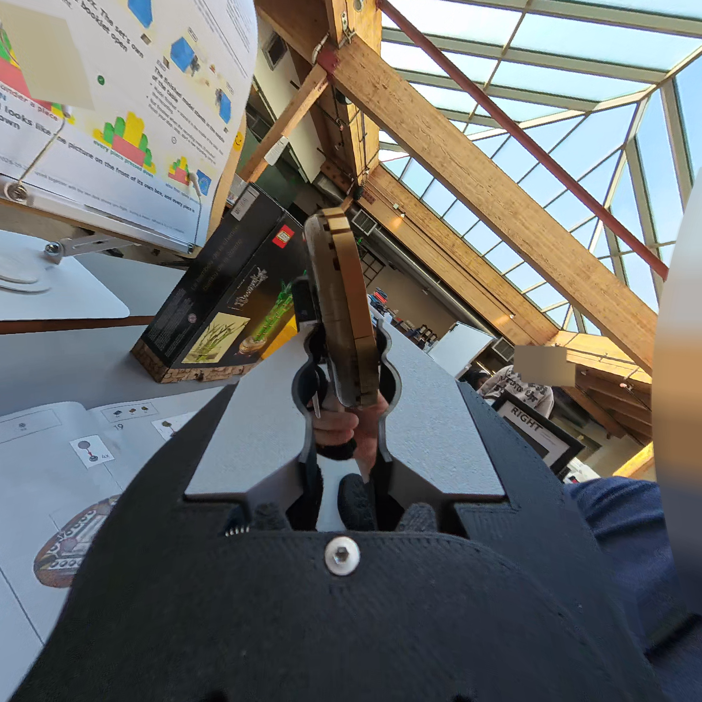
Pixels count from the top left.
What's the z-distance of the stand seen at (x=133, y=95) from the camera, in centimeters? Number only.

27.4

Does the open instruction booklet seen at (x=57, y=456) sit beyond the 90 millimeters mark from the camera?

Yep.

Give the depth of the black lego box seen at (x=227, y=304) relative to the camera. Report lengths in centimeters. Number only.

35.8

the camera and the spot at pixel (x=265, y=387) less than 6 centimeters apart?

Nope.

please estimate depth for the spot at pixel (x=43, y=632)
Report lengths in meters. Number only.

0.160

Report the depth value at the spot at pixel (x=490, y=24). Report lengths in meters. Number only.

4.231

